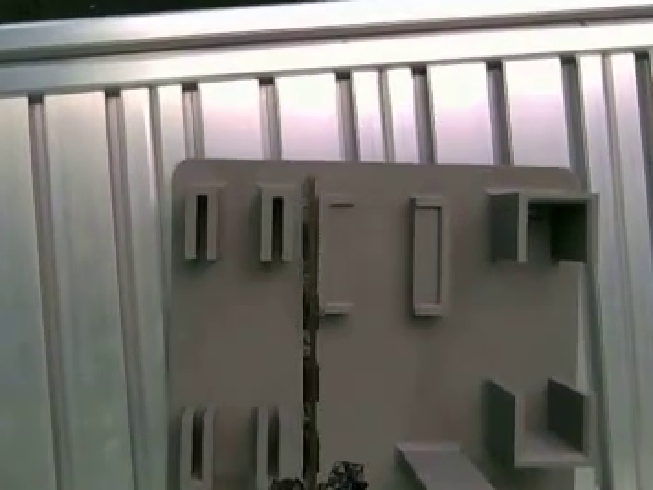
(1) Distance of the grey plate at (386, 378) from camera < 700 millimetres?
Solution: yes
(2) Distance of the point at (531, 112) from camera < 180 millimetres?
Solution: no
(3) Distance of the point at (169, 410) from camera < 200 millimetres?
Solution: no
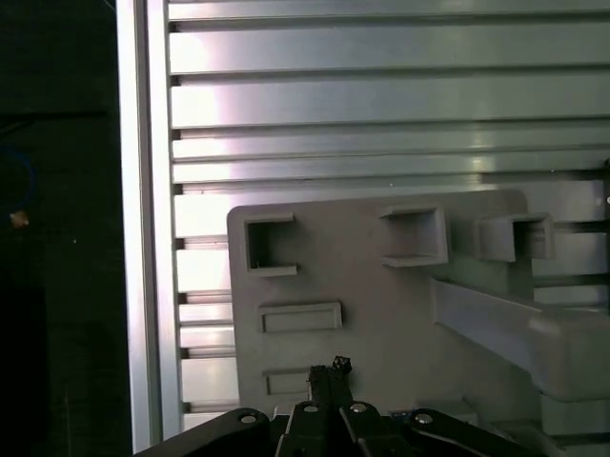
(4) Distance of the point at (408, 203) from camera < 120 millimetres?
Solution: no
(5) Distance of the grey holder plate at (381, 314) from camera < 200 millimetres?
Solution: no
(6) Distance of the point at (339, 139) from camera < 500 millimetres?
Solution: yes
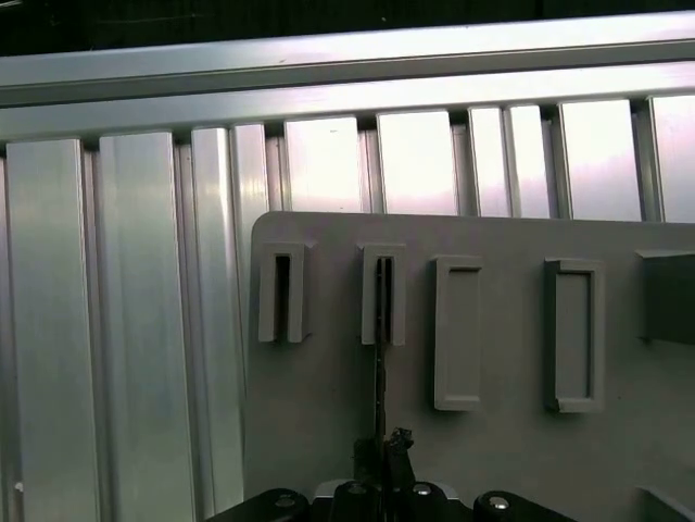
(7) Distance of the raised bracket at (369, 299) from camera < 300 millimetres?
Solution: yes
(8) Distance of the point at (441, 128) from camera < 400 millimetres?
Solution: yes
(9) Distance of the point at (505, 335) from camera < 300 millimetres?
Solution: yes
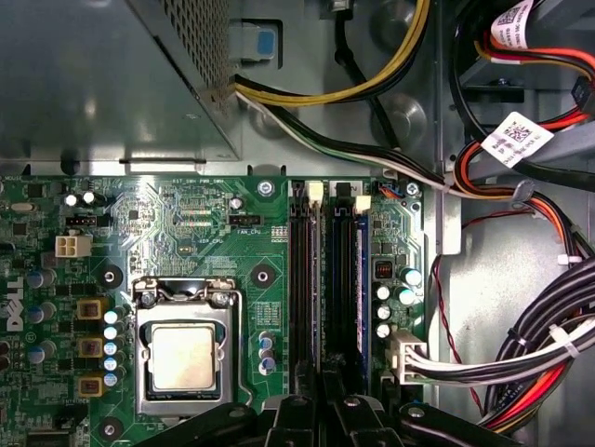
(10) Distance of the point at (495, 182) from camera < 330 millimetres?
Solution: yes
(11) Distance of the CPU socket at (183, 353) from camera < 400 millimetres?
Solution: yes
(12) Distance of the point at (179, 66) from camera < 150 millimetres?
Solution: yes
